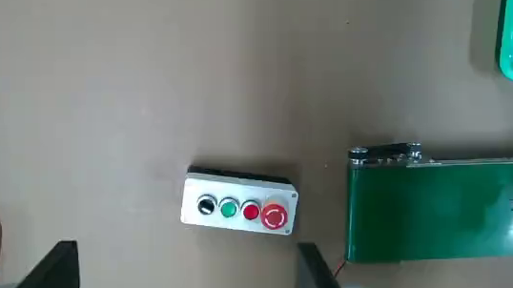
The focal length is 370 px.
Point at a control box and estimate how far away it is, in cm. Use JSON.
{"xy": [239, 206], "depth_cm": 54.6}
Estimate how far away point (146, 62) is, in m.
0.580
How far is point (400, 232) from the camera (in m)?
0.567
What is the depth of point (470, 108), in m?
0.598
